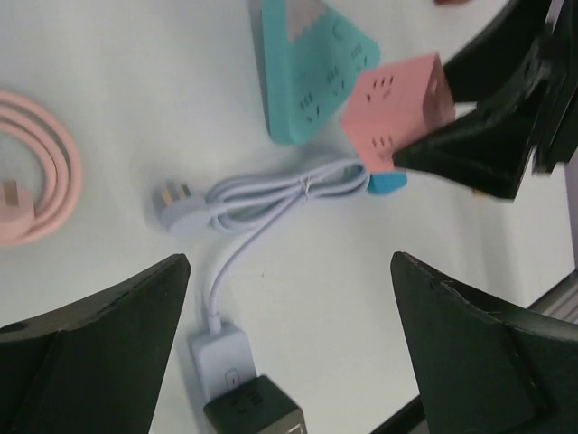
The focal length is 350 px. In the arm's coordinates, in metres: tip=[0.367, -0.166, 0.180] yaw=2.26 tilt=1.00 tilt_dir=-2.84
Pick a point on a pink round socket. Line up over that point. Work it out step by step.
Pink round socket: pixel (16, 202)
Where the gripper would land: (186, 243)
Gap right in the picture ≈ -0.113 m
Gap up in the picture ≈ 0.030 m
Picture right, in the arm's axes = (cos(yaw), sin(yaw)) = (cos(2.26), sin(2.26)) = (-0.636, 0.772)
Picture up, in the arm's axes = (-sin(yaw), cos(yaw)) = (-0.772, -0.636)
Move = gap right × picture right + gap up × picture up = -0.113 × (-0.636, 0.772) + 0.030 × (-0.772, -0.636) = (0.049, -0.106) m
Target = tip + move = (0.367, -0.166) + (0.049, -0.106) = (0.416, -0.272) m
Distance to move = √(0.049² + (-0.106)²) = 0.117 m
Lined up to begin with (within 0.02 m)? 0.117 ≥ 0.02, so no
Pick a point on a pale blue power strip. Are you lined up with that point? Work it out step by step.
Pale blue power strip: pixel (313, 70)
Where the gripper would land: (186, 243)
Gap right in the picture ≈ 0.104 m
Gap up in the picture ≈ 0.155 m
Picture right, in the arm's axes = (cos(yaw), sin(yaw)) = (cos(2.26), sin(2.26)) = (-0.636, 0.772)
Picture up, in the arm's axes = (-sin(yaw), cos(yaw)) = (-0.772, -0.636)
Move = gap right × picture right + gap up × picture up = 0.104 × (-0.636, 0.772) + 0.155 × (-0.772, -0.636) = (-0.186, -0.018) m
Target = tip + move = (0.367, -0.166) + (-0.186, -0.018) = (0.181, -0.184) m
Distance to move = √((-0.186)² + (-0.018)²) = 0.187 m
Lined up (within 0.02 m)? 0.187 ≥ 0.02, so no
